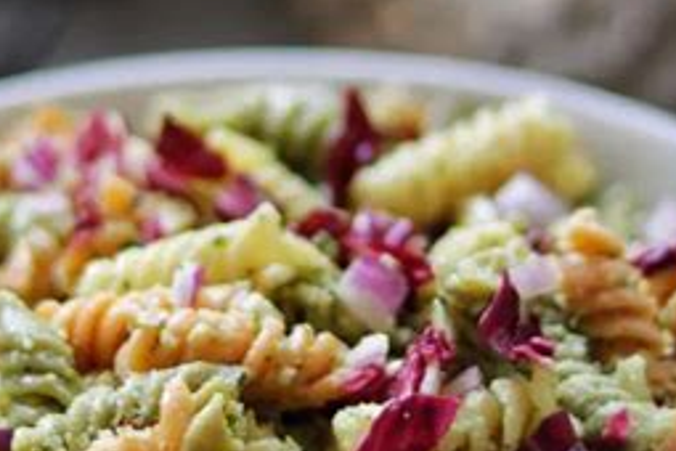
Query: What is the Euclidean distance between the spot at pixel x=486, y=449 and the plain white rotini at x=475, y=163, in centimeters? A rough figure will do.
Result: 9
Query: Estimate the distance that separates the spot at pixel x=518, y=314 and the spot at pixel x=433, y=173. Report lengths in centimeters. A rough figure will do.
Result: 6
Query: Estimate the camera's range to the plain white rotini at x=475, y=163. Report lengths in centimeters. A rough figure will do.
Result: 76
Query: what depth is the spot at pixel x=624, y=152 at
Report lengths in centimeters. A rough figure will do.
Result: 81
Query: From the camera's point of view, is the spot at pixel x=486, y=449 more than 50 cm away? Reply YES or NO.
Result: YES.
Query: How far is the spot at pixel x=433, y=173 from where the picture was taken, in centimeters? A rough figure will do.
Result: 76
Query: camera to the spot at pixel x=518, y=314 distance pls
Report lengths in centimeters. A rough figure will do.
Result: 71
